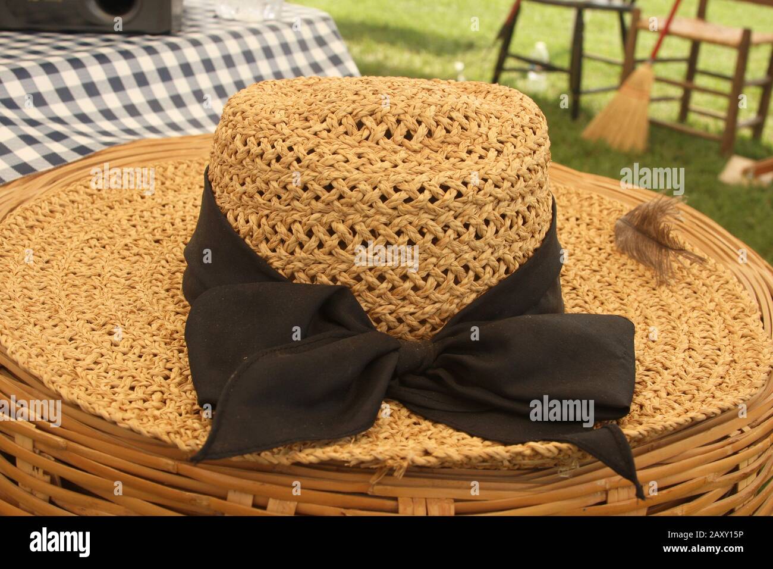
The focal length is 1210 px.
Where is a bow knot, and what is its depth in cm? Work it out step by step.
Pixel: (390, 365)
Edges: (186, 334), (631, 381)
Apparent size = sqrt((631 - 186)^2 + (381 - 334)^2) = 447 px
Real size ≈ 21.8 cm
Depth = focal length * real size / apparent size = 1210 * 21.8 / 447 = 59.0 cm
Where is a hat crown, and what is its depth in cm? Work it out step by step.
Pixel: (386, 189)
Edges: (209, 163), (550, 212)
Apparent size = sqrt((550 - 209)^2 + (212 - 163)^2) = 345 px
Real size ≈ 17.2 cm
Depth = focal length * real size / apparent size = 1210 * 17.2 / 345 = 60.3 cm
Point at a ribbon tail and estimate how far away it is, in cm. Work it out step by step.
Pixel: (301, 394)
Edges: (192, 459), (396, 355)
Apparent size = sqrt((396 - 192)^2 + (459 - 355)^2) = 229 px
Real size ≈ 10.6 cm
Depth = focal length * real size / apparent size = 1210 * 10.6 / 229 = 56.0 cm
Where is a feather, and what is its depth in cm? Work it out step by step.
Pixel: (653, 237)
Edges: (634, 208), (673, 272)
Apparent size = sqrt((673 - 634)^2 + (272 - 208)^2) = 75 px
Real size ≈ 4.6 cm
Depth = focal length * real size / apparent size = 1210 * 4.6 / 75 = 74.2 cm
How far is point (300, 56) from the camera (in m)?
1.081
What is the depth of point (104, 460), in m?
0.565
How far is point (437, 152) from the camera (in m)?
0.609
